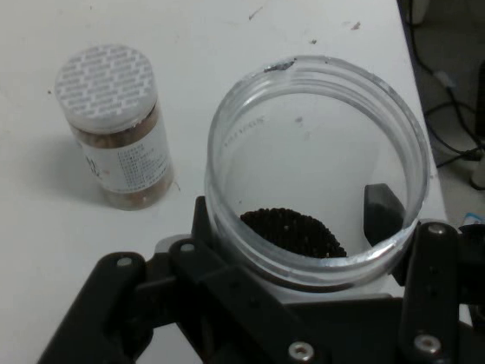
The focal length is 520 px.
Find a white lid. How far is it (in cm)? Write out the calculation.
Location: (106, 92)
Edge pixels: (59, 100), (153, 77)
Apparent size = √((153 − 59)² + (100 − 77)²) = 97 px
Real size ≈ 6.1 cm
Distance from the camera = focal length × real size / apparent size = 520 × 6.1 / 97 = 32.7 cm
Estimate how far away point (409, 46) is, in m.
1.230
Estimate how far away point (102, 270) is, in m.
0.133
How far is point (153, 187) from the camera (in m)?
0.400
